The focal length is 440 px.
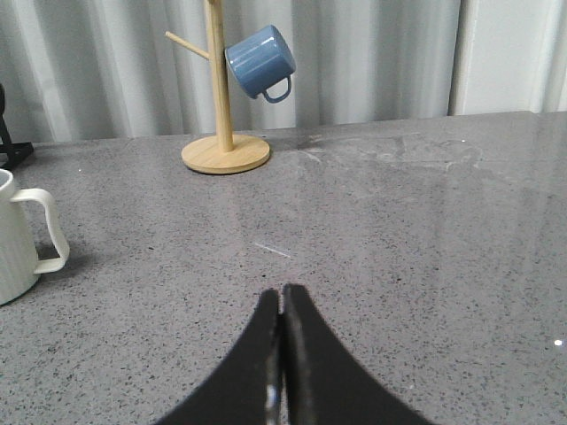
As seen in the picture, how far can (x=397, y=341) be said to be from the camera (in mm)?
304

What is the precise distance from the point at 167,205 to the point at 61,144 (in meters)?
0.34

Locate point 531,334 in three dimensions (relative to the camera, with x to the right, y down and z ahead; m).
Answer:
(0.172, 0.090, 0.302)

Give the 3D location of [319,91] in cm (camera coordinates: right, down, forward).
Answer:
(6.8, -19.5, 76.7)

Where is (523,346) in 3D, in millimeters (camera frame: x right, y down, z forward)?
(161, 96, 293)

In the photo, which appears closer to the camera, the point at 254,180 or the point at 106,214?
the point at 106,214

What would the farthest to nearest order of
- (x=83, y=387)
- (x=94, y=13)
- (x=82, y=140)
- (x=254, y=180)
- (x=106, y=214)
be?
(x=82, y=140) → (x=94, y=13) → (x=254, y=180) → (x=106, y=214) → (x=83, y=387)

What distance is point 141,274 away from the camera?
15.49 inches

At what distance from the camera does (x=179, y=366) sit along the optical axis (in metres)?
0.30

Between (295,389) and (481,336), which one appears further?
(481,336)

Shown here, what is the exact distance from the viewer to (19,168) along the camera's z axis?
2.138 ft

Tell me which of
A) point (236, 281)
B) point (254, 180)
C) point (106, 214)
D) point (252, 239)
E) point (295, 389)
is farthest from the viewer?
point (254, 180)

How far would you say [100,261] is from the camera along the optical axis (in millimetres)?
415

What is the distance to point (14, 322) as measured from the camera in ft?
1.14

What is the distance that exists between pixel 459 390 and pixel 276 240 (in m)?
0.21

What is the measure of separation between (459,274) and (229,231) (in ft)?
0.72

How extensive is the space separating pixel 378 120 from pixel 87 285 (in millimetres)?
562

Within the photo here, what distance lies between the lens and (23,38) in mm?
680

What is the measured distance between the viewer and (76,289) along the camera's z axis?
38.0 centimetres

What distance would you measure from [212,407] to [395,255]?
1.147 feet

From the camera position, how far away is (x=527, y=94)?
2.410 ft

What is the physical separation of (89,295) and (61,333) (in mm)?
44

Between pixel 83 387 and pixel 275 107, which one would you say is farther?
pixel 275 107
